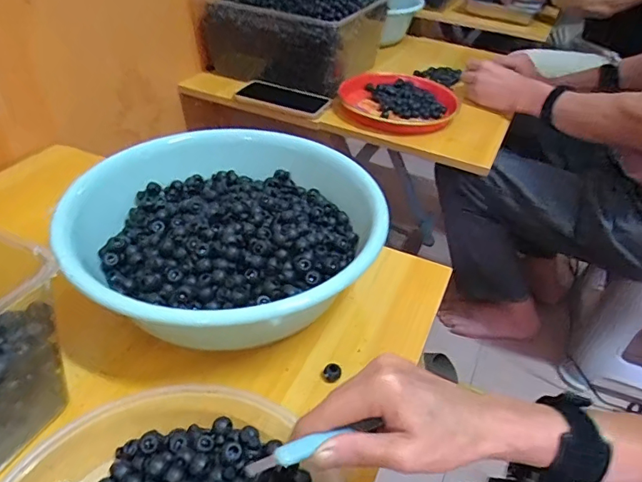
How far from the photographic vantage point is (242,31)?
87.0cm

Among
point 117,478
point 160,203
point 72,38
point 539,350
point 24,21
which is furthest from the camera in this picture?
point 539,350

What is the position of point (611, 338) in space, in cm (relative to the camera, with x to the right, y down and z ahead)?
(57.1, 19.1, 92.2)

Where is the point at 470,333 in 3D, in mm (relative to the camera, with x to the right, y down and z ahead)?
(345, 213, 1100)

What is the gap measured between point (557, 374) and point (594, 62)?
0.892m

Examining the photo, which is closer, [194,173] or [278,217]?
[278,217]

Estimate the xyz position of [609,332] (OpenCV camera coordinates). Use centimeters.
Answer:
(56.8, 18.0, 92.5)

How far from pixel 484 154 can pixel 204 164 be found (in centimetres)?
48.6

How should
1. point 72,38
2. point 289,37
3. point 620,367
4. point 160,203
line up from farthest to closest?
1. point 620,367
2. point 289,37
3. point 72,38
4. point 160,203

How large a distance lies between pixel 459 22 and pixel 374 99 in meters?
0.630

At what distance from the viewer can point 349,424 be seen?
29.4 cm

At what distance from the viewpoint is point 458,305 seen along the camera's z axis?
1097 millimetres

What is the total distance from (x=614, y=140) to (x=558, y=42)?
80.1cm

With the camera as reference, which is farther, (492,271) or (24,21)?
(492,271)

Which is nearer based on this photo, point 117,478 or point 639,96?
point 117,478

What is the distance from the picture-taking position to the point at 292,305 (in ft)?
1.235

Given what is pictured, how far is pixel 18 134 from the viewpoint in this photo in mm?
667

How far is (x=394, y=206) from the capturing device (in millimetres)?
1318

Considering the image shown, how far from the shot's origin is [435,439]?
11.14 inches

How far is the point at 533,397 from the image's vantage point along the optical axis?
103.4cm

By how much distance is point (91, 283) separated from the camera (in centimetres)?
38.1

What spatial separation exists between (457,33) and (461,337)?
0.873 m

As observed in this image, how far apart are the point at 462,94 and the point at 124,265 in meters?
0.703
